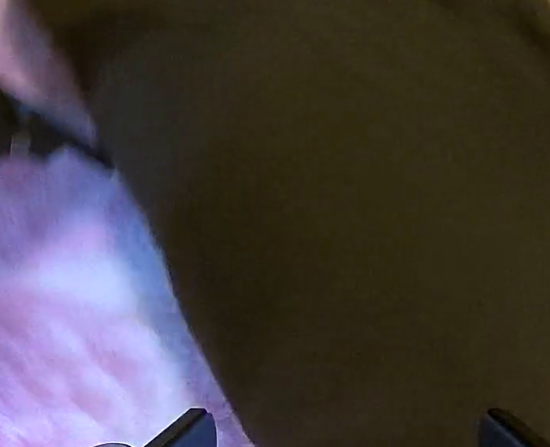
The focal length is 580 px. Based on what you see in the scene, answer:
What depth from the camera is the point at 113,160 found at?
20.4cm

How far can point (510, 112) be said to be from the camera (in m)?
0.259

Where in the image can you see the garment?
(421, 205)

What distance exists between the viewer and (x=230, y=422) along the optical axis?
182 millimetres

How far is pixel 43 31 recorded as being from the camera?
21.8 cm

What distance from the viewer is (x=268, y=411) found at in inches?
7.26
